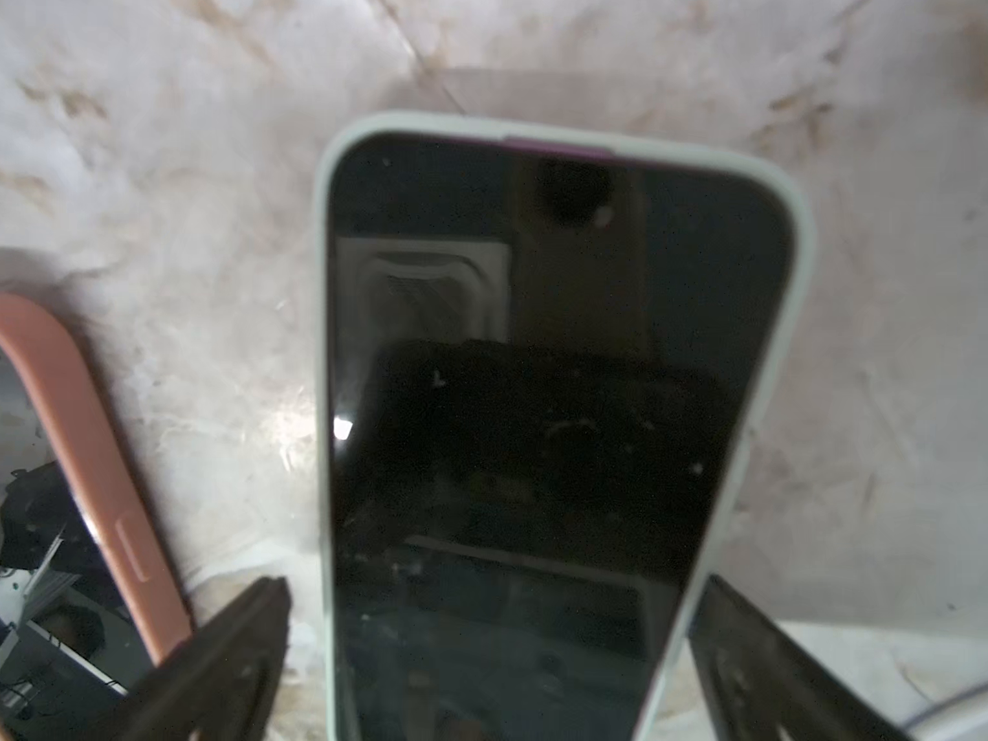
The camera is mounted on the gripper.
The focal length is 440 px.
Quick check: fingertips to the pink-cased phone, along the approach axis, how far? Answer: ~0.011 m
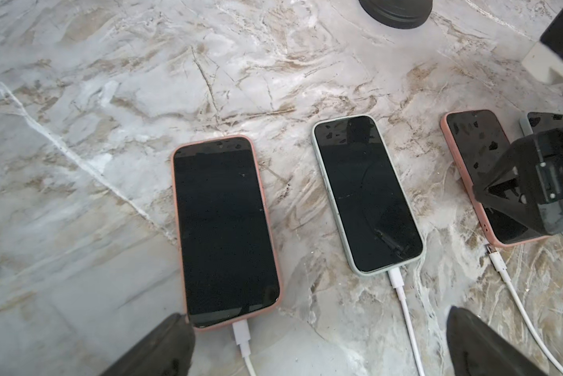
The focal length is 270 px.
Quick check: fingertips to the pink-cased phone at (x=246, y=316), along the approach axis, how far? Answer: ~0.067 m
